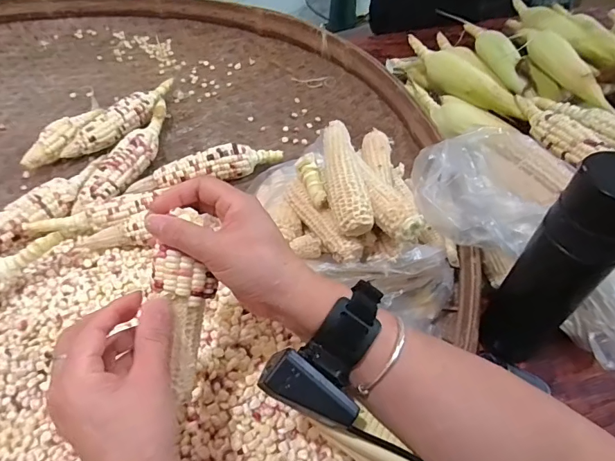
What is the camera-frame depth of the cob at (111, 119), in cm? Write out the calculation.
Opposite edges: (59, 157), (173, 84)
Actual span parallel to the image plane ≈ 22.3 cm
Apparent span = √((173 - 59)² + (157 - 84)²) = 135 px
Focal length ≈ 420 px
Depth = focal length × actual span / apparent span = 420 × 22.3 / 135 = 69.4 cm
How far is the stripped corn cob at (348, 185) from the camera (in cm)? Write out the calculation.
Opposite edges: (326, 126), (360, 235)
Actual span parallel to the image plane ≈ 11.8 cm
Apparent span = √((360 - 326)² + (235 - 126)²) = 114 px
Depth = focal length × actual span / apparent span = 420 × 11.8 / 114 = 43.5 cm
